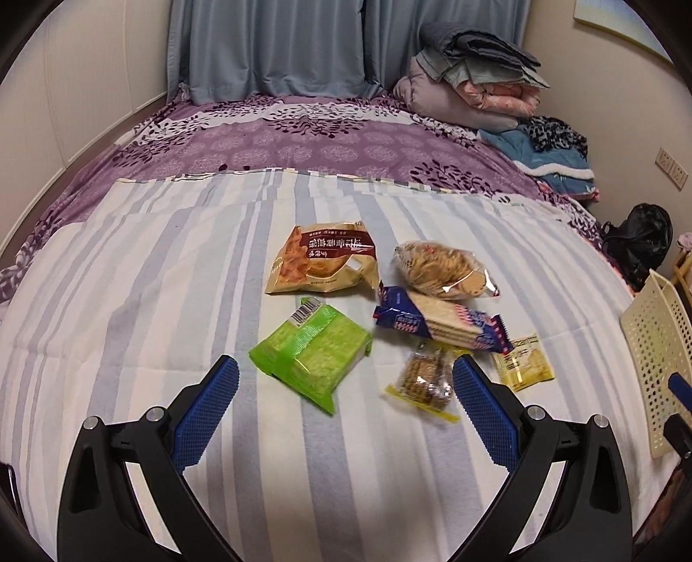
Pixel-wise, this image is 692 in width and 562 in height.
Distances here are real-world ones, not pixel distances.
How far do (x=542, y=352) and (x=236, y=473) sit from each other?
0.285m

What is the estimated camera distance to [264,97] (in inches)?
38.09

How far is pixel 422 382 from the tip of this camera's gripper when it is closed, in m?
0.074

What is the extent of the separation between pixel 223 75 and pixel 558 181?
4.970 ft

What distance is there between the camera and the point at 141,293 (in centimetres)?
21.8

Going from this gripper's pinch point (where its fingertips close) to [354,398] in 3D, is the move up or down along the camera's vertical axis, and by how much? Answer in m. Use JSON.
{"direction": "down", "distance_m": 0.048}

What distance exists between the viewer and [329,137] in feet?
2.265

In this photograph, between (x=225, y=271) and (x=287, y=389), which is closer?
(x=287, y=389)

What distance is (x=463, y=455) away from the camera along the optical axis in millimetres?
151

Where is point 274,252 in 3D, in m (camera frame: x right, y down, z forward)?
(-0.074, -0.034, 0.281)

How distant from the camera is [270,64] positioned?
881mm

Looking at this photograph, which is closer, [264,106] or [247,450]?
[247,450]

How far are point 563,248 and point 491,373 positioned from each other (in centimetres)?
36.1

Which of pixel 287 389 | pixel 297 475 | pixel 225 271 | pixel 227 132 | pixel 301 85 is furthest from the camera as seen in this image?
pixel 301 85

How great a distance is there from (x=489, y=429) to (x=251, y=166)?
62.6 cm

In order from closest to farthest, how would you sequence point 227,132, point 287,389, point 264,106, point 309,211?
point 287,389 < point 309,211 < point 227,132 < point 264,106

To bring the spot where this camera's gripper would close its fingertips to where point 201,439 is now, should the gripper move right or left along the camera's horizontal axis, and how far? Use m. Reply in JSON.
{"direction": "left", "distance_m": 0.049}

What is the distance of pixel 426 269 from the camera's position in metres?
0.216

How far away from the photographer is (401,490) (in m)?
0.135

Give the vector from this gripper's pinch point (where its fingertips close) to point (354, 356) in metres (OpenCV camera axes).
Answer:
(0.008, 0.016, 0.051)

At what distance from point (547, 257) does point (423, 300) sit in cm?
29.5

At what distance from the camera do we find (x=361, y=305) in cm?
23.7

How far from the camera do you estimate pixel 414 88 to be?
95.8 cm

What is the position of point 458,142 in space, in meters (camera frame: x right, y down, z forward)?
(0.432, -0.532, 0.831)

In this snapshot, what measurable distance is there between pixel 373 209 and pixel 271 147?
425 mm

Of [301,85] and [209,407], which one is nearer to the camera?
[209,407]

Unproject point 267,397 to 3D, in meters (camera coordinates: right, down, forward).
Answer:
(-0.054, 0.081, 0.172)
